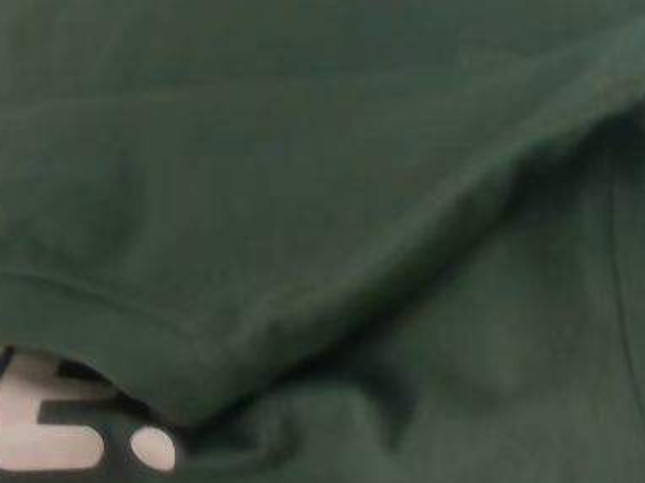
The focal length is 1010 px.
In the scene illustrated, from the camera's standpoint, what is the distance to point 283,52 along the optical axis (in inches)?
13.80

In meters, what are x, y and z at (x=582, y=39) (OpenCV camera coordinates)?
(0.082, -0.064, 0.320)

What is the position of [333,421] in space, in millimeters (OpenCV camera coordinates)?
(3, 49, 274)

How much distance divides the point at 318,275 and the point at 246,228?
0.032m

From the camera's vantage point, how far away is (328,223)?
30.9cm

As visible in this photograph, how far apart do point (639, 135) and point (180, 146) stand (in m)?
0.147

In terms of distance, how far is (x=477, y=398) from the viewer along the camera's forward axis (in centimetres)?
26.9

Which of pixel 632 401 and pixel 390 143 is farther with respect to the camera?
pixel 390 143

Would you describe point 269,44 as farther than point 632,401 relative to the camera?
Yes

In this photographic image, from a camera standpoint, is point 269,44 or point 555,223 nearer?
point 555,223

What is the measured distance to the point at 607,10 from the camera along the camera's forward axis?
0.323m

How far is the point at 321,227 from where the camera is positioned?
310 millimetres

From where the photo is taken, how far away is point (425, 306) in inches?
11.37

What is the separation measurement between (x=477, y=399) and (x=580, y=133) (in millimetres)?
86

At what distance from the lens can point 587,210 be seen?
0.292 m

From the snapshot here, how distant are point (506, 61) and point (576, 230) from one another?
6.6 centimetres

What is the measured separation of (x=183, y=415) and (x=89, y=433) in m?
0.028

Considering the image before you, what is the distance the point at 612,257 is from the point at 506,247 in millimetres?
30

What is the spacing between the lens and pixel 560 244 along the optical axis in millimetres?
289

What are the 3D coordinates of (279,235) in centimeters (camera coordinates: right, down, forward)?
(-1.3, -0.2, 31.2)

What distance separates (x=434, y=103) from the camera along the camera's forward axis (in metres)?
0.321
